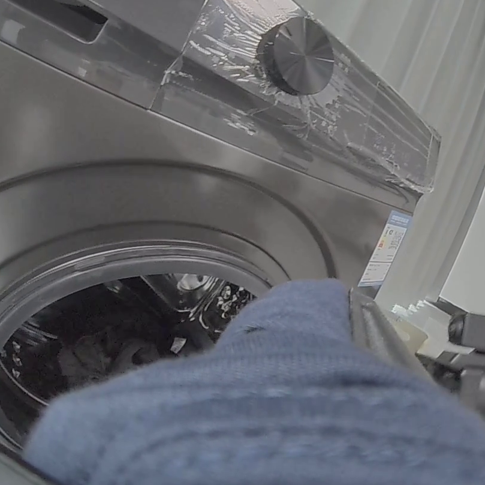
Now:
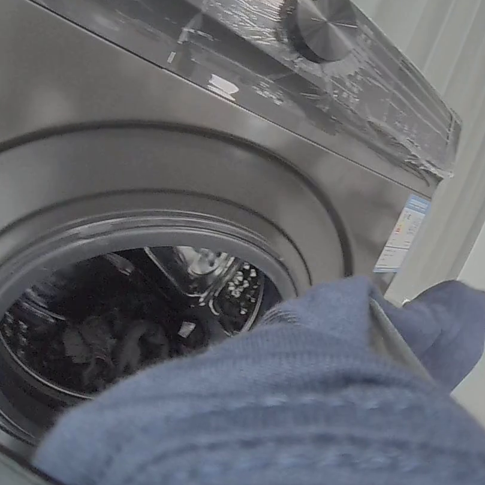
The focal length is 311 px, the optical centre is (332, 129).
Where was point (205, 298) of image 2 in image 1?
[195, 313]
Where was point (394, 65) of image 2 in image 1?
[372, 90]
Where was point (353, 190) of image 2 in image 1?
[335, 212]
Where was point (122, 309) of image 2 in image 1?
[114, 327]
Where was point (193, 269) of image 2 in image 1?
[182, 285]
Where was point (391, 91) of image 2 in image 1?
[369, 115]
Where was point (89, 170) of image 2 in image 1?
[79, 207]
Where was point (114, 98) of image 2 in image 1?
[101, 139]
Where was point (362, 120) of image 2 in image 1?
[341, 145]
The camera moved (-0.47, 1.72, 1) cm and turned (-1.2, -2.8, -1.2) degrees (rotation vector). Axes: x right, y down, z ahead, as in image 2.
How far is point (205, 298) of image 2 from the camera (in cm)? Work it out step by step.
In image 1: (195, 313)
Lens distortion: too large to triangulate
Depth by eye ≈ 54.9 cm
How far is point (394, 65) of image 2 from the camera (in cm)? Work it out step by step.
In image 1: (372, 90)
Lens distortion: small
With the camera's turn undone = (372, 90) rotated by (1.2, 2.8, 1.2) degrees = (389, 84)
Parallax in y = 84 − 65 = 19 px
Pixels from centre = 84 − 129 = -45 px
Depth = (focal length × move down − pixels from centre × move ahead) ÷ parallax = (311 × 1.72 − (-45) × 1) ÷ 19 = (534.92 − (-45)) ÷ 19 = 579.92 ÷ 19 = 30.5 cm
